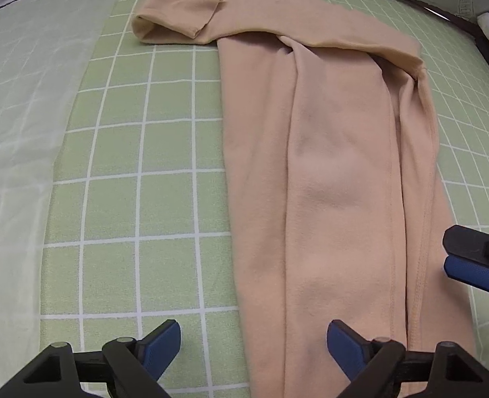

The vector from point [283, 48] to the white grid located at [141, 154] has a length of 157 millimeters.
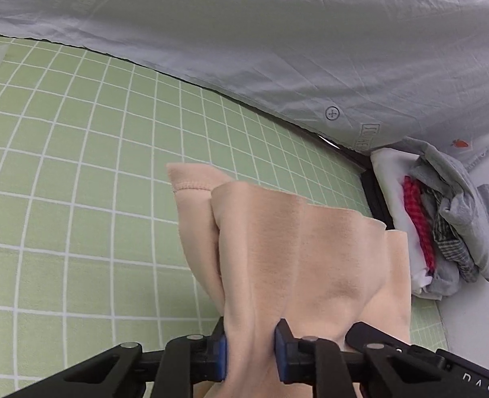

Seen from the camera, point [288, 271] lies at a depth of 140 millimeters.
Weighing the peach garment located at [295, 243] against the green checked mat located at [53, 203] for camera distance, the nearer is the peach garment.
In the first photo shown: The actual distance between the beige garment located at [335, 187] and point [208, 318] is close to 115 millimeters.
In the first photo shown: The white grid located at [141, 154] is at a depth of 205 millimeters.
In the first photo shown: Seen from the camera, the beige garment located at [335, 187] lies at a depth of 193 millimeters.
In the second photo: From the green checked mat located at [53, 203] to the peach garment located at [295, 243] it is 196 millimeters.
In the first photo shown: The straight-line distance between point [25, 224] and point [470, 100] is 537 millimeters.
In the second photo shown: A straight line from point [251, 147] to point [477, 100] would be 516 millimeters long.
